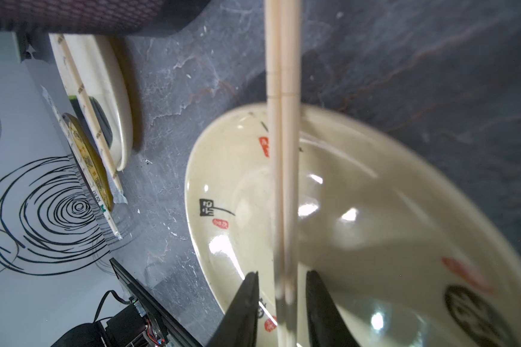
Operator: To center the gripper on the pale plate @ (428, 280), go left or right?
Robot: Should be right.
